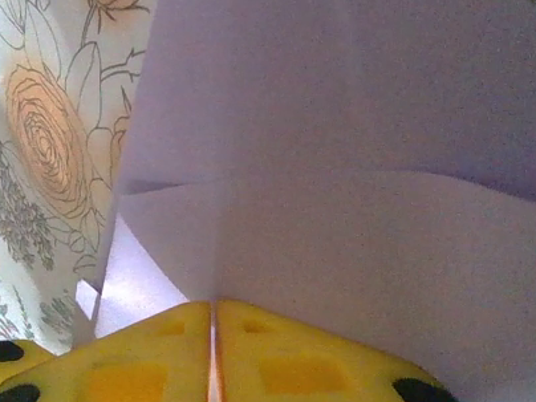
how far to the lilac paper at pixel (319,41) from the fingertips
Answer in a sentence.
The gap from the gripper tips to the lilac paper at pixel (319,41) is around 6 centimeters.

